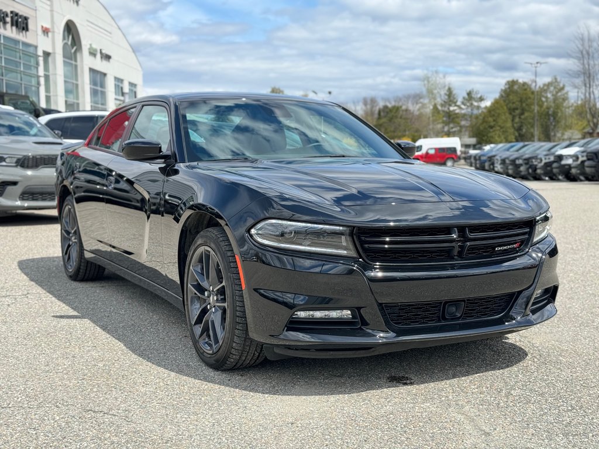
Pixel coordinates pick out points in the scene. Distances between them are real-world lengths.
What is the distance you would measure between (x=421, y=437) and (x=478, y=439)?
0.23 metres

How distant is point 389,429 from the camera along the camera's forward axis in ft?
10.3

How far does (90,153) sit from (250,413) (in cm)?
358

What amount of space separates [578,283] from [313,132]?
2.95 metres

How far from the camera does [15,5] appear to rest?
4209cm

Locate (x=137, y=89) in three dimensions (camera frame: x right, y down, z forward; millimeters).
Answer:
(-15010, -12522, 69375)

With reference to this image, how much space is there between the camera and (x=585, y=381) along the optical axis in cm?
379

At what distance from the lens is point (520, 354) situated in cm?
426

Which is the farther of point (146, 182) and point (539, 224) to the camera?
point (146, 182)

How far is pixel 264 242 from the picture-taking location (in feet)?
11.6

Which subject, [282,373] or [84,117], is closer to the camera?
[282,373]

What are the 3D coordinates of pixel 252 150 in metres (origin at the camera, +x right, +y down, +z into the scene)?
(-0.29, -0.47, 4.75)

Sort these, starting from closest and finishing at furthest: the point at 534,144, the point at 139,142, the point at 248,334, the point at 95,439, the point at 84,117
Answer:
1. the point at 95,439
2. the point at 248,334
3. the point at 139,142
4. the point at 84,117
5. the point at 534,144

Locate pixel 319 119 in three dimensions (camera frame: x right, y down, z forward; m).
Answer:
(0.14, -0.74, 5.31)

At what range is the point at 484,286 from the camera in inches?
142

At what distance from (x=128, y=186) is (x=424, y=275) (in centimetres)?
246

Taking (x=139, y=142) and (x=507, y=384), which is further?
(x=139, y=142)

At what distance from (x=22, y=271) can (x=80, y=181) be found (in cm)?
145

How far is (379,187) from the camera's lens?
381 centimetres

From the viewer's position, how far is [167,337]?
4707mm

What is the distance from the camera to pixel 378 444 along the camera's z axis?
9.87ft

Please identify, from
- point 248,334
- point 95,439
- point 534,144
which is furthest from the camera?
point 534,144

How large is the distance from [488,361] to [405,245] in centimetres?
106
